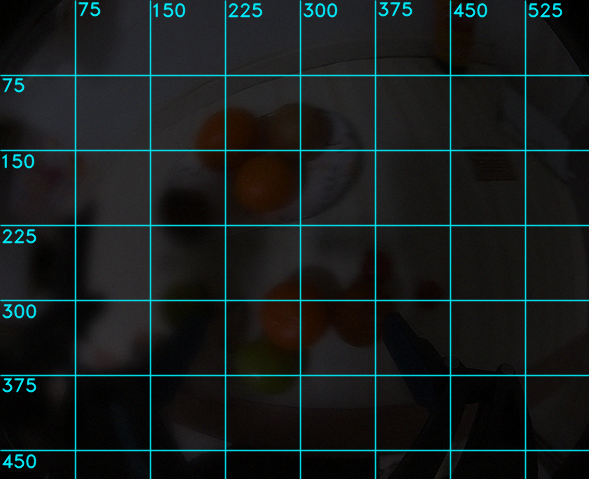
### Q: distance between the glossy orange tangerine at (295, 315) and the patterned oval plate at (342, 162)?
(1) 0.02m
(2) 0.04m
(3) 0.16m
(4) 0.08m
3

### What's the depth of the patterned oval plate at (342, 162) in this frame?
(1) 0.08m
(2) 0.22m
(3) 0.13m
2

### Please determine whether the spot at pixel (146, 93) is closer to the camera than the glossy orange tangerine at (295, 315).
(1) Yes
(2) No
2

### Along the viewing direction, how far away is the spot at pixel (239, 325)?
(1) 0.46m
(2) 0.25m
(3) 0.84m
2

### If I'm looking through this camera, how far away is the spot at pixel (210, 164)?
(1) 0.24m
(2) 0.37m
1

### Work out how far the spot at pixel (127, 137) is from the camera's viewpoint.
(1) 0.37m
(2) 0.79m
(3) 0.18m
1

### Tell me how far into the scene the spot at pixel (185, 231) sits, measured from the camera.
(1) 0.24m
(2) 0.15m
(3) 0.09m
1

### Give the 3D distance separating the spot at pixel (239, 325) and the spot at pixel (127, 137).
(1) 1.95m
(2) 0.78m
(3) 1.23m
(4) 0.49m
4

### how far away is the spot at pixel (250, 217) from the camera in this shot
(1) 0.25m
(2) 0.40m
1

